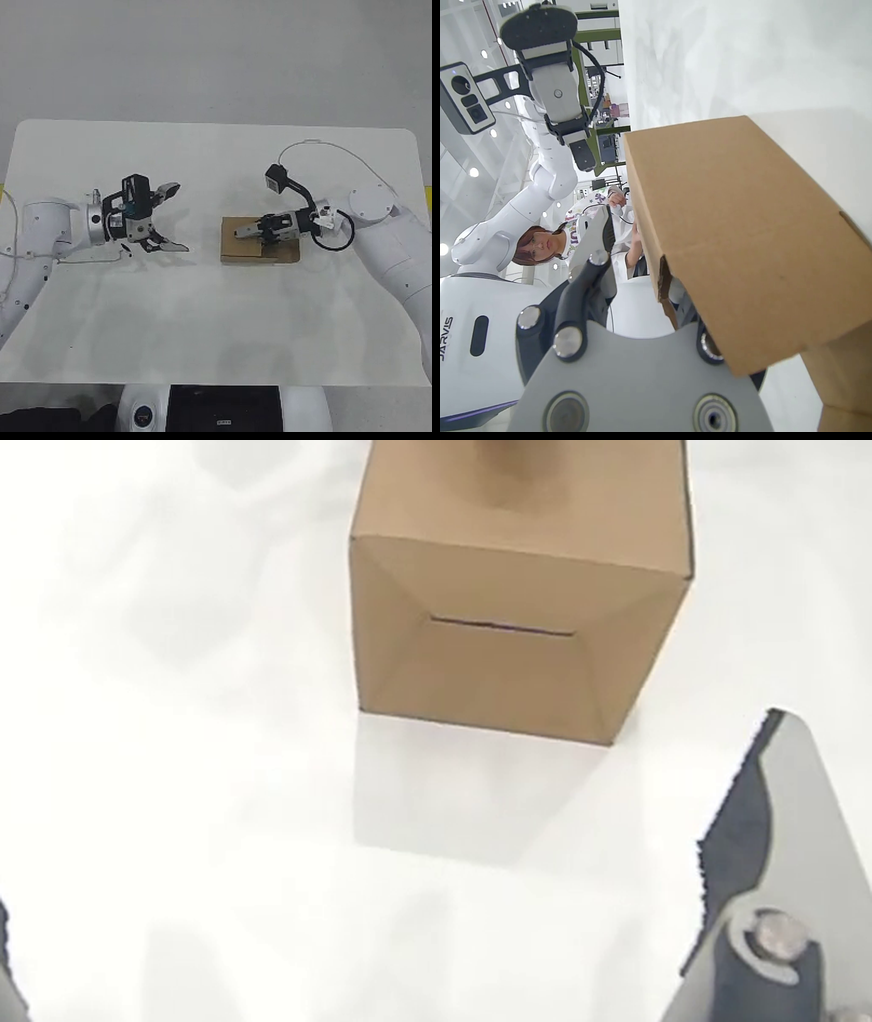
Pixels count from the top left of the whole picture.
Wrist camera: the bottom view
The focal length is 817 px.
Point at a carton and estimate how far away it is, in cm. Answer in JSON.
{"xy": [517, 561], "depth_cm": 19.5}
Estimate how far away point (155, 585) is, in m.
0.296
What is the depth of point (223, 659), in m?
0.276
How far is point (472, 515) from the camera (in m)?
0.198
